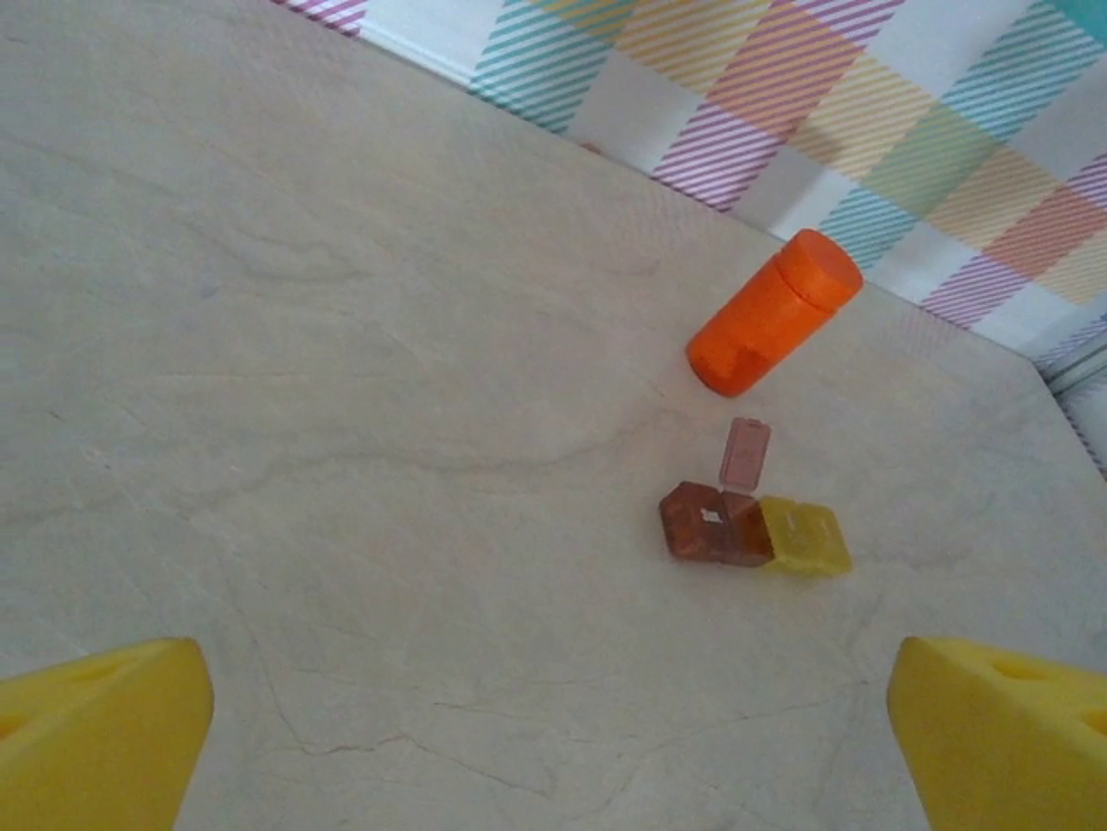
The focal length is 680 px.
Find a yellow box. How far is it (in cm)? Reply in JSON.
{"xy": [806, 537], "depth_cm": 37.8}
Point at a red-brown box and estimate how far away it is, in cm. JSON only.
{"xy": [701, 525], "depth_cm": 34.8}
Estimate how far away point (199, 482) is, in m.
0.261
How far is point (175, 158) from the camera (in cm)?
34.8
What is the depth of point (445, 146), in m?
0.472
